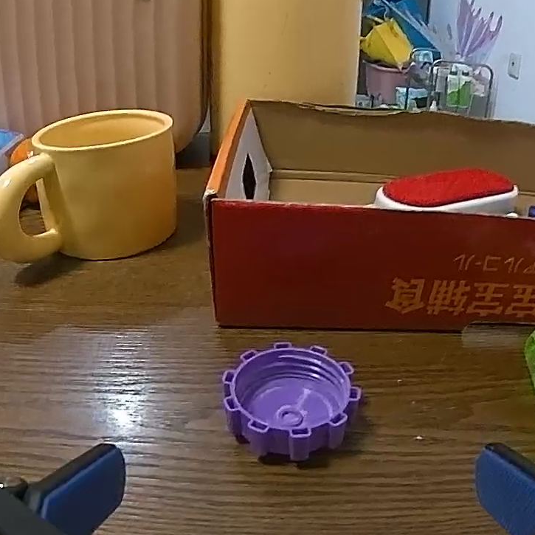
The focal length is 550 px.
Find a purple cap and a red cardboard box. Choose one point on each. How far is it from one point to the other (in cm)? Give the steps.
Purple cap: pixel (291, 401), depth ≈ 22.6 cm
Red cardboard box: pixel (452, 271), depth ≈ 26.2 cm
Gap across the image ≈ 9.6 cm
Depth gap = 26.2 − 22.6 = 3.6 cm
Straight-line distance = √(gap across the image² + depth gap²) = √(9.6² + 3.6²) = 10.3 cm
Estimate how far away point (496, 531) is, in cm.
18.4
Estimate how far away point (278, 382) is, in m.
0.233
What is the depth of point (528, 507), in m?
0.108
